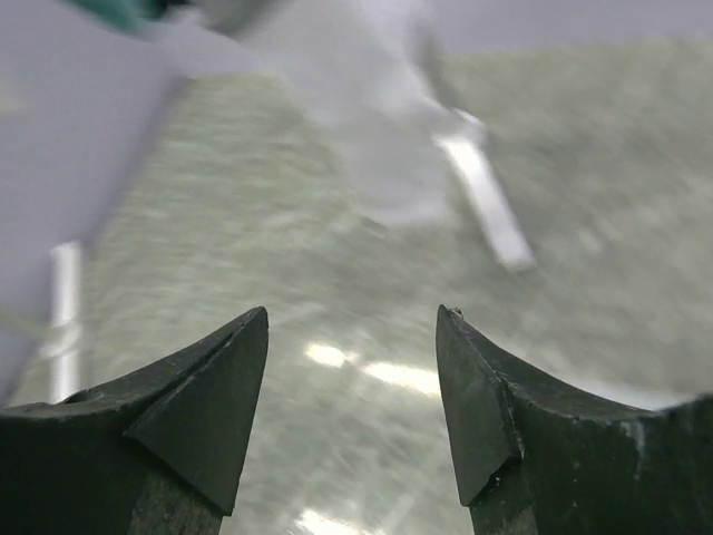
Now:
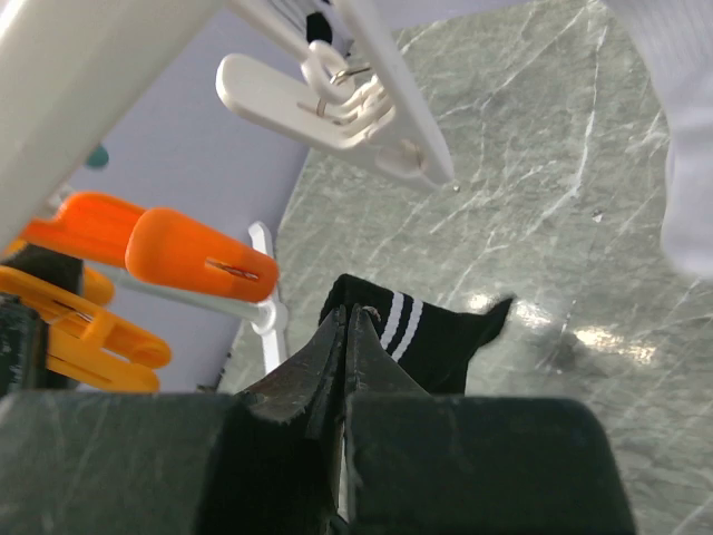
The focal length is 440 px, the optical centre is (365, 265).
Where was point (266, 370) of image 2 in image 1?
[57, 396]
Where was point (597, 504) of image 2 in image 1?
on the gripper
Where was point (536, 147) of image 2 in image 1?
[331, 176]
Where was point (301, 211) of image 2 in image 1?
[118, 232]
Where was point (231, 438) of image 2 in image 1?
on the gripper
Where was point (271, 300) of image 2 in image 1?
[72, 321]
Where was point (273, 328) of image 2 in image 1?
[70, 349]
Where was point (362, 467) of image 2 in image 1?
on the gripper
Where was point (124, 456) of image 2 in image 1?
on the gripper
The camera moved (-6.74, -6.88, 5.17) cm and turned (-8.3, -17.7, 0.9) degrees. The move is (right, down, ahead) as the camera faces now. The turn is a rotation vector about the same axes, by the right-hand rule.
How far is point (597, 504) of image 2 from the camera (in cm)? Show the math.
In image 1: it moves with the camera, so can't triangulate
Depth by eye ~ 2.9 cm
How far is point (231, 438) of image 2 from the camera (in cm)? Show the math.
In image 1: it moves with the camera, so can't triangulate
Depth by eye ~ 3.5 cm
